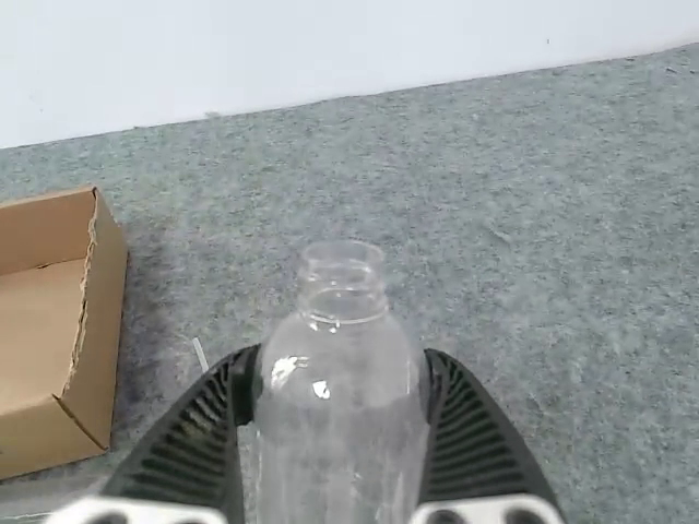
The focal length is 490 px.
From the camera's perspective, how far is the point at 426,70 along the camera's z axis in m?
0.502

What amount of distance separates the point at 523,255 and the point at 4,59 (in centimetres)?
46.1

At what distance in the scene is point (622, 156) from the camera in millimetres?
405

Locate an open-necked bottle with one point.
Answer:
(341, 286)

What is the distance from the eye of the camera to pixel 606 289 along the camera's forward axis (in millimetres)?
311

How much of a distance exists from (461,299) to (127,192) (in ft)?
0.984

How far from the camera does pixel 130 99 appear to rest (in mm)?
471

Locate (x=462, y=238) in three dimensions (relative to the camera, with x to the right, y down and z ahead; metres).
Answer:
(0.074, -0.018, 0.351)

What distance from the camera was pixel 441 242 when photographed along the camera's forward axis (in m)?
0.347

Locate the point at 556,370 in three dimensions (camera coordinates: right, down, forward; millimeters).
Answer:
(110, 60, 276)

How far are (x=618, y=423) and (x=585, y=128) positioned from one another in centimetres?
28.2

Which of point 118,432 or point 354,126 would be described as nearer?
point 118,432

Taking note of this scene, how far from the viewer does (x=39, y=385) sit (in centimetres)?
30.3

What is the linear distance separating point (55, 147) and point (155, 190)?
0.469ft

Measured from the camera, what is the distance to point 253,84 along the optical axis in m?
0.481

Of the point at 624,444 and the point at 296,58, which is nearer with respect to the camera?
the point at 624,444

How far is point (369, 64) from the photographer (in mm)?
488

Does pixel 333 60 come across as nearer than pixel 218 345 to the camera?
No
